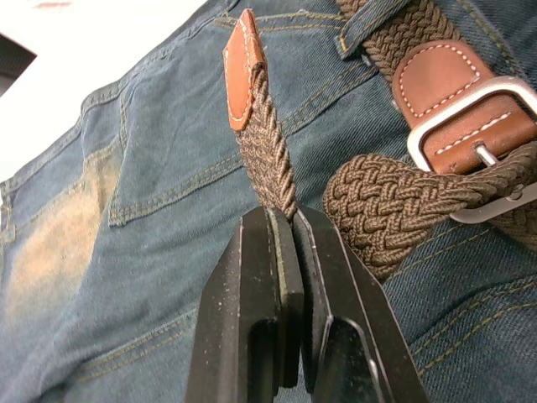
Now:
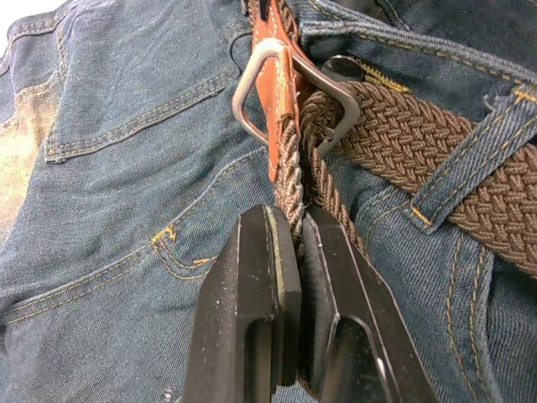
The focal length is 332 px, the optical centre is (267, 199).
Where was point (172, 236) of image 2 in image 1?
hidden
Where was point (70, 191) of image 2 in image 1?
[128, 253]
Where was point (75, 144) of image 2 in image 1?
[133, 207]
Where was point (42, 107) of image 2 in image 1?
[105, 169]
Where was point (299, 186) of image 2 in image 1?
moved
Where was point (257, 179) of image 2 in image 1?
hidden
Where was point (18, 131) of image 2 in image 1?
[84, 192]
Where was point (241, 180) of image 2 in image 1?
hidden
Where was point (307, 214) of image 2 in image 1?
on the gripper
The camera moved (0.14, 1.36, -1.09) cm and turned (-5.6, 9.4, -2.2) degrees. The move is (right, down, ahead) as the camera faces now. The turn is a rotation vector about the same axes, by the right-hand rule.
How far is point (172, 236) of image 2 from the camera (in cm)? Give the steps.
Match in image 1: hidden, so can't triangulate
Depth by eye ≈ 14.3 cm
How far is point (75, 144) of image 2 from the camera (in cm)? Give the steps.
Match in image 1: (133, 207)
Lens distortion: small
Without the rotation = (133, 207) rotated by (5.6, -9.4, 2.2) degrees = (64, 167)
Disparity in y = 167 − 144 = 23 px
Pixels from centre = 167 − 199 = -32 px
Depth = (focal length × move down − pixels from centre × move ahead) / disparity = (332 × 1.36 − (-32) × (-1.09)) / 23 = (451.52 − 34.88) / 23 = 416.64 / 23 = 18.1 cm
